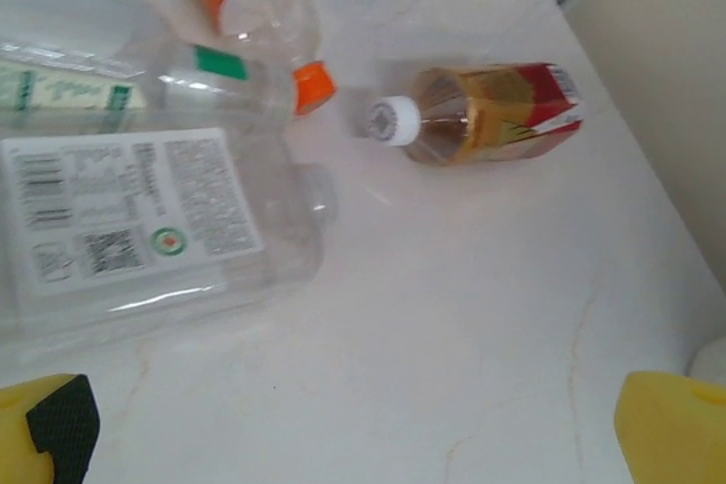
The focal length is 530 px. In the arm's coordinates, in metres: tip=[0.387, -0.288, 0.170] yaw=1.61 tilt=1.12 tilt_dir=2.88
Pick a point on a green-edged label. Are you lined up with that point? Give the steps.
Green-edged label: at (216, 62)
Where the gripper would land if lowered vertically: (150, 480)
Error right in the image ≈ -0.017 m (as if seen from straight overhead; perspective puts the point's pixel right of the landing spot)
Error up in the image ≈ 0.177 m
Image right, in the arm's axes = (cos(yaw), sin(yaw)) = (cos(1.61), sin(1.61)) = (-0.039, 0.999)
Image up, in the arm's axes = (-sin(yaw), cos(yaw)) = (-0.999, -0.039)
Move = error right × image right + error up × image up = -0.017 × (-0.039, 0.999) + 0.177 × (-0.999, -0.039) = (-0.176, -0.024) m
Target = tip + move = (0.387, -0.288) + (-0.176, -0.024) = (0.211, -0.312) m
Length of the move = √((-0.176)² + (-0.024)²) = 0.178 m
Lined up (within 0.02 m)? 0.178 ≥ 0.02, so no
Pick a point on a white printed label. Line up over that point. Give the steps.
White printed label: at (112, 208)
Where the gripper would land if lowered vertically: (150, 480)
Error right in the image ≈ -0.043 m
Error up in the image ≈ 0.083 m
Image right, in the arm's axes = (cos(yaw), sin(yaw)) = (cos(1.61), sin(1.61)) = (-0.039, 0.999)
Image up, in the arm's axes = (-sin(yaw), cos(yaw)) = (-0.999, -0.039)
Move = error right × image right + error up × image up = -0.043 × (-0.039, 0.999) + 0.083 × (-0.999, -0.039) = (-0.081, -0.046) m
Target = tip + move = (0.387, -0.288) + (-0.081, -0.046) = (0.306, -0.334) m
Length of the move = √((-0.081)² + (-0.046)²) = 0.093 m
Already lined up (within 0.02 m)? 0.093 ≥ 0.02, so no
